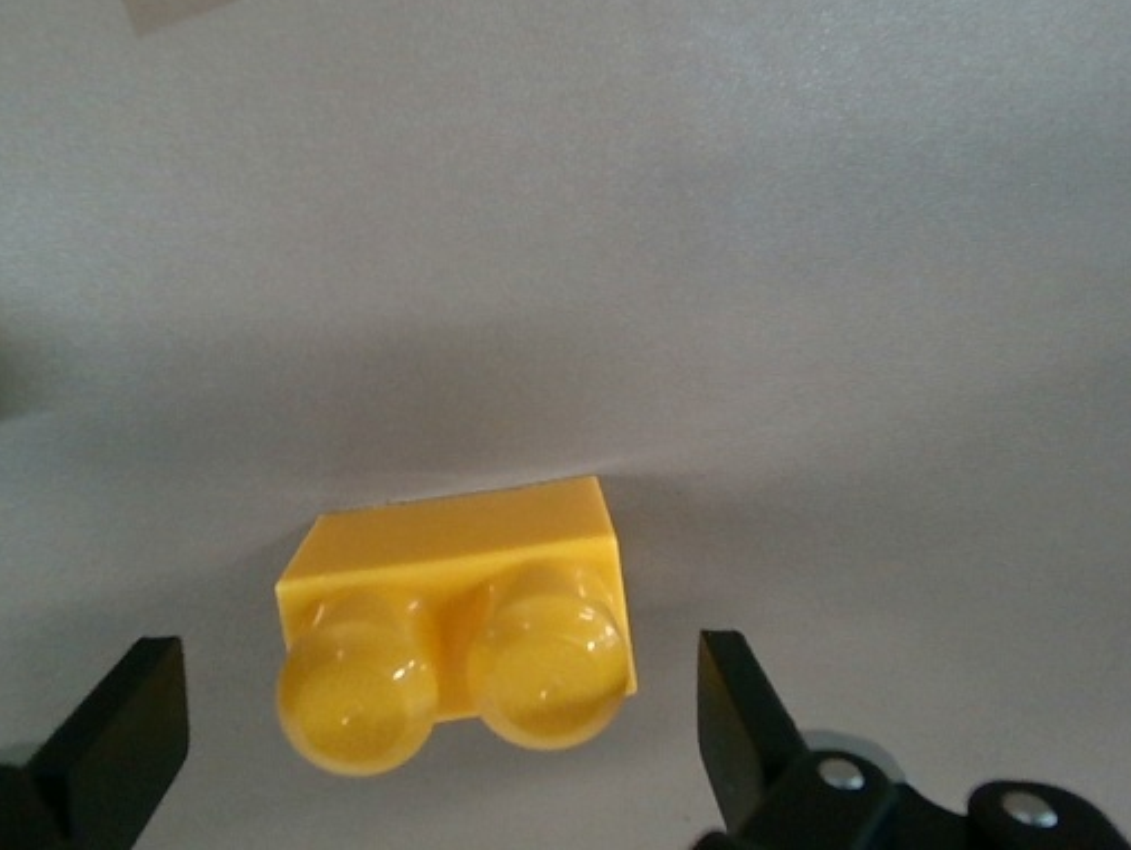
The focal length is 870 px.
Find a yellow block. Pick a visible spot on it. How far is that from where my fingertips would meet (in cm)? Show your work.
Where the fingertips would meet: at (446, 650), depth ≈ 16.4 cm
Yellow block: at (461, 605), depth ≈ 15.6 cm
Forward = object depth - fingertip depth = 15.6 - 16.4 = -0.8 cm
Right of the fingertips ≈ 0.3 cm
Down from the fingertips ≈ -1.2 cm
Total distance = sqrt(forward^2 + right^2 + down^2) = sqrt((-0.8)^2 + 0.3^2 + (-1.2)^2) = 1.5 cm
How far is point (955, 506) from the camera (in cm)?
19.1
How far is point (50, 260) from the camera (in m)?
0.183
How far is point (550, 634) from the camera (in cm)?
14.0
